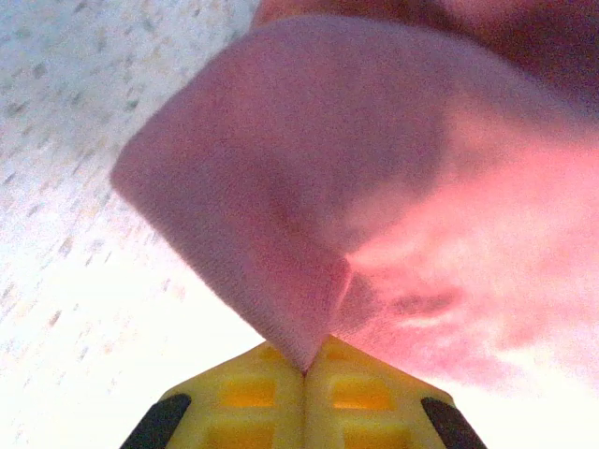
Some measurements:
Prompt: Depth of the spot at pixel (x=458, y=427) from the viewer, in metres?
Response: 0.055 metres

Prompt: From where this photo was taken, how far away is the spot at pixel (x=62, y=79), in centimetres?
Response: 11.6 centimetres

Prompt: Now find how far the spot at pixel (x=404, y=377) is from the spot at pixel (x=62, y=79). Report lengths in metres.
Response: 0.131 metres

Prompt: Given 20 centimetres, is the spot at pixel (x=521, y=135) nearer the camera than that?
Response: Yes

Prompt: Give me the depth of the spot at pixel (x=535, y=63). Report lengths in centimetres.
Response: 13.2 centimetres

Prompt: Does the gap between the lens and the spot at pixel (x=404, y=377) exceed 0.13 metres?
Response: No

